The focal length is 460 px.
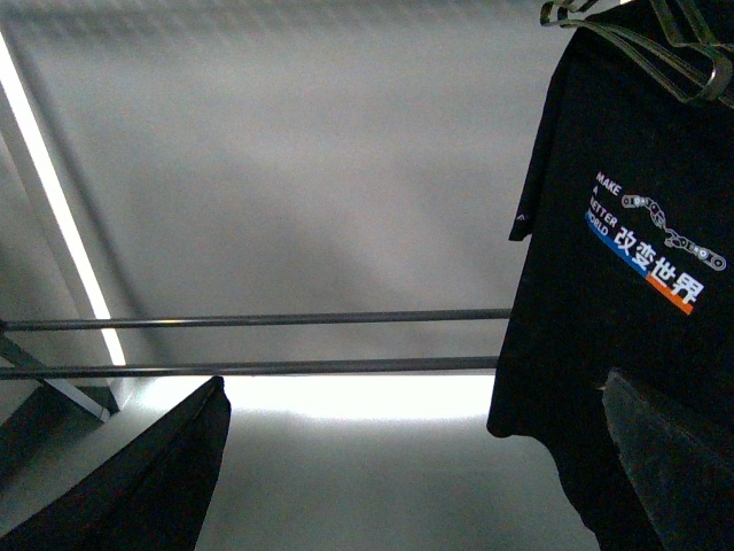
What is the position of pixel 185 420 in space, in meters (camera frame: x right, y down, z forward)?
(-0.033, 0.025, 0.083)

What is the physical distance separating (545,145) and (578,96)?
0.081m

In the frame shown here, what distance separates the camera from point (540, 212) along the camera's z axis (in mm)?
720

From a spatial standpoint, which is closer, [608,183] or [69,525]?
[69,525]

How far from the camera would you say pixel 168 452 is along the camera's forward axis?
76 mm

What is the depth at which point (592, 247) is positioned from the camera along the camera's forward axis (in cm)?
62.6

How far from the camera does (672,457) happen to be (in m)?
0.079

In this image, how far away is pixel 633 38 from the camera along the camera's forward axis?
393 mm

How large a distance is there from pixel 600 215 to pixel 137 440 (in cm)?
62.7

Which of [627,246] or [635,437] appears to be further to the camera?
[627,246]

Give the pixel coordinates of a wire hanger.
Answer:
(660, 52)

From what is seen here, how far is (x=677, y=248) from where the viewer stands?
0.486 m

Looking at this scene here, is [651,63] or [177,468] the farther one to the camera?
[651,63]

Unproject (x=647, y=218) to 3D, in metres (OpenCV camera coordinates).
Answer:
(0.321, -0.072, 0.520)

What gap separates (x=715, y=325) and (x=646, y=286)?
0.327ft

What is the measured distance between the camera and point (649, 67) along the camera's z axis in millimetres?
405

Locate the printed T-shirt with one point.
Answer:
[619,346]

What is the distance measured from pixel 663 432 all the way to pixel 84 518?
9.4 centimetres

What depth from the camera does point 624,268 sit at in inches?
22.68
